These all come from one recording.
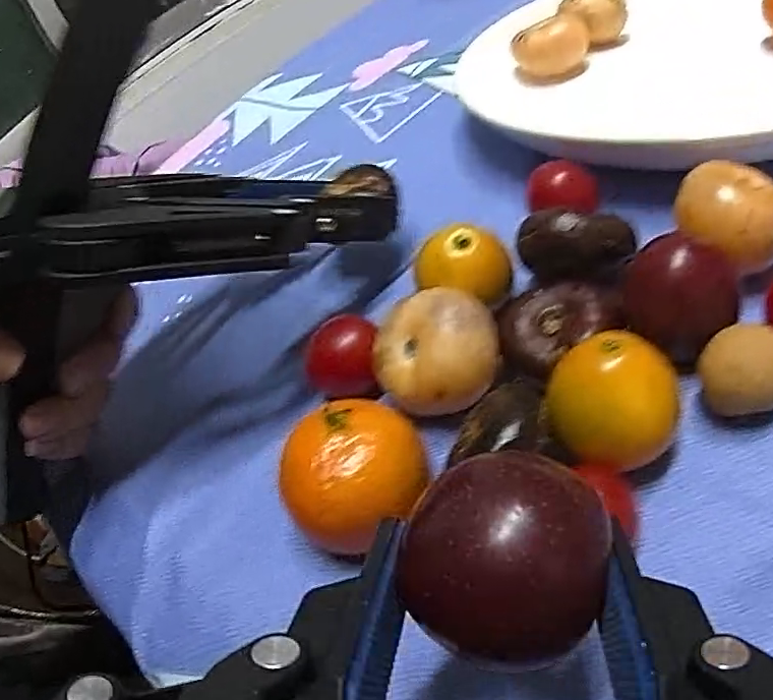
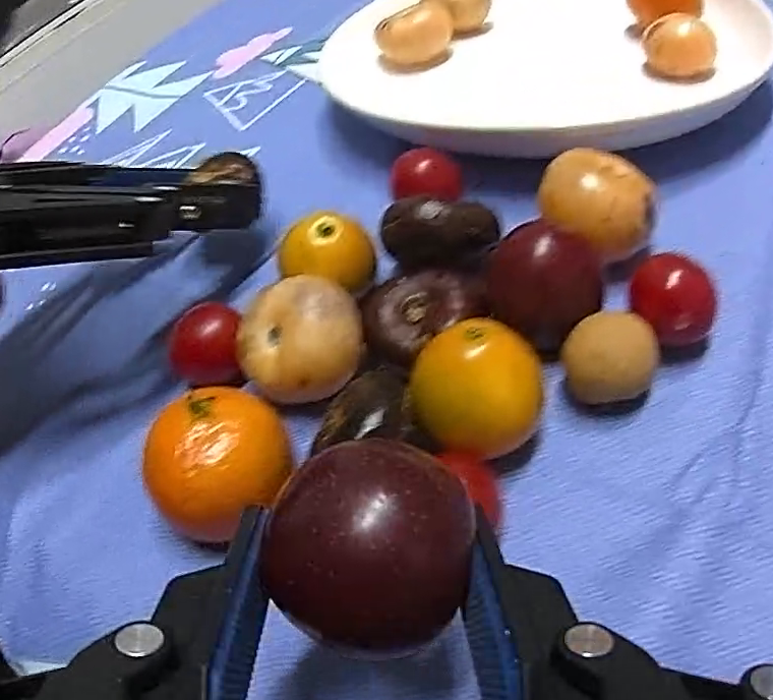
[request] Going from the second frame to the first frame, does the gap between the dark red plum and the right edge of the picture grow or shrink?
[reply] Shrink.
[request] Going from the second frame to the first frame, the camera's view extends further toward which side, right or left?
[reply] Left.
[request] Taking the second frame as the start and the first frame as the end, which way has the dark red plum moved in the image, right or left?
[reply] Right.
